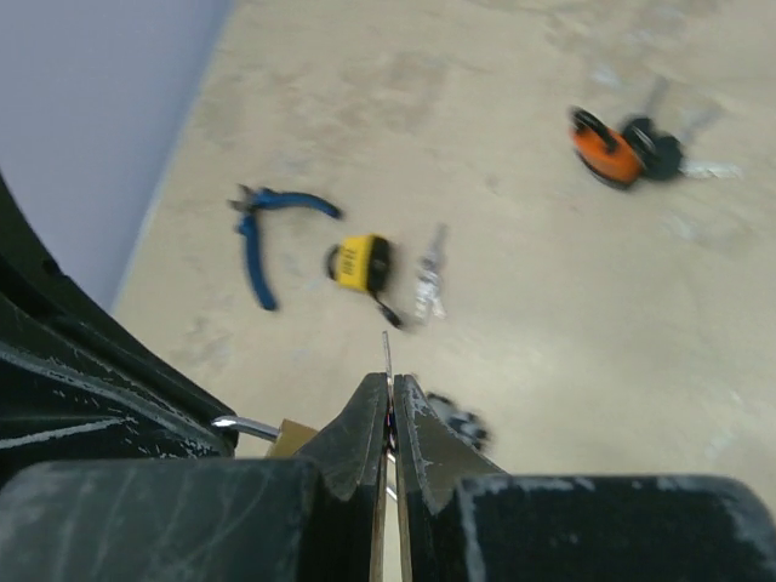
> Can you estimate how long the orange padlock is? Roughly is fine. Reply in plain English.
Roughly 56 millimetres.
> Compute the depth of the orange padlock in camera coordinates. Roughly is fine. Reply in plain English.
About 326 millimetres from the camera.
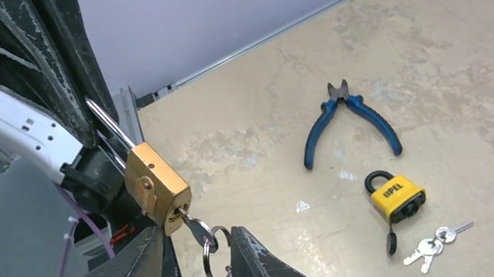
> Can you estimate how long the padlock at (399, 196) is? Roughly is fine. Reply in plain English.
Roughly 68 millimetres.
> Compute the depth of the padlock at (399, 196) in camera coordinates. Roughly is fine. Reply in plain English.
About 420 millimetres from the camera.
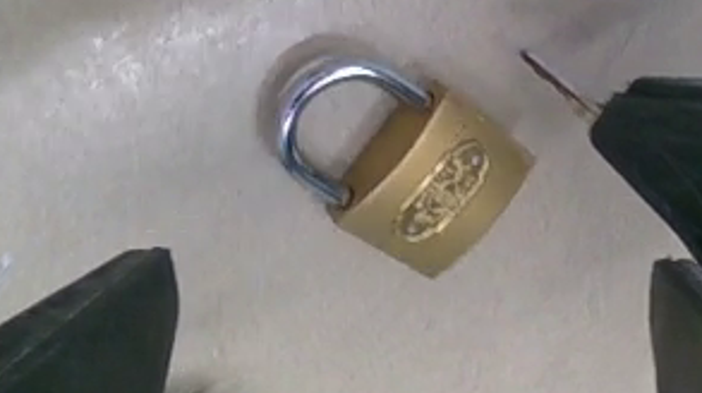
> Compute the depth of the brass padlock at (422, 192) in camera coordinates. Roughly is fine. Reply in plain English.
About 218 millimetres from the camera.
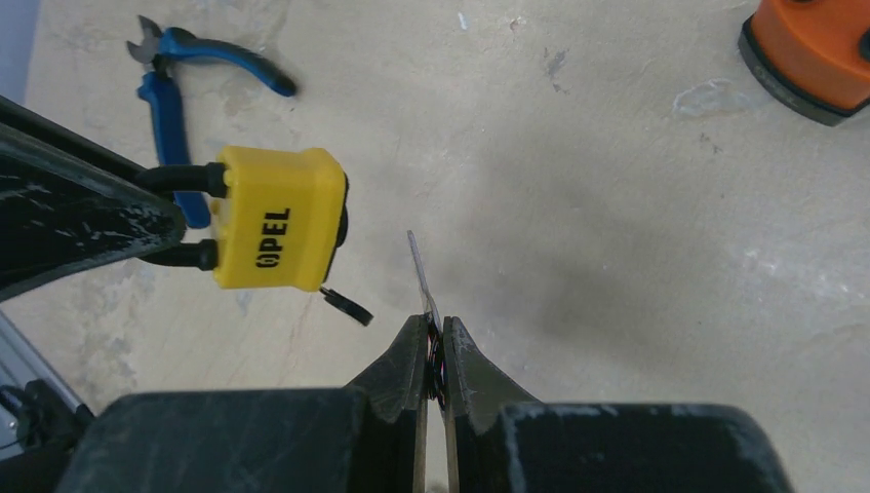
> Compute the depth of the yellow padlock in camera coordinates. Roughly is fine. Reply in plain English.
About 135 millimetres from the camera.
